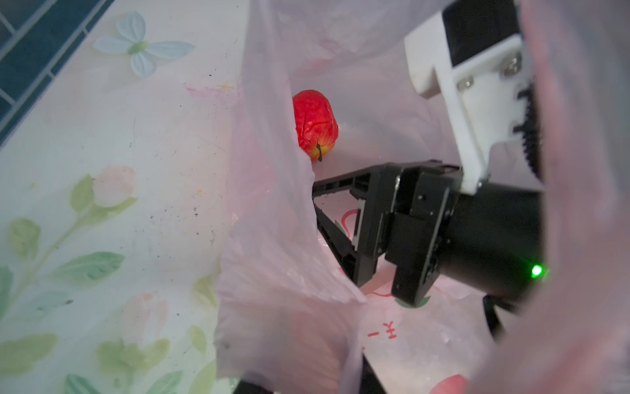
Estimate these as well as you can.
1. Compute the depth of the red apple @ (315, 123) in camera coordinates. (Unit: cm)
That's 22.3 centimeters.
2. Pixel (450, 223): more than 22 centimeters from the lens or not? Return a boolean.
False
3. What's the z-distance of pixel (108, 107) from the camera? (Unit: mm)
Pixel (108, 107) sits about 267 millimeters away.
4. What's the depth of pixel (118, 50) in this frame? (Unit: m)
The camera is 0.297 meters from pixel (118, 50).
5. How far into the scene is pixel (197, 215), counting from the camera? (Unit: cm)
The depth is 24.3 centimeters.
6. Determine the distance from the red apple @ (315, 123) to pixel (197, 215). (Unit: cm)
The distance is about 15.6 centimeters.
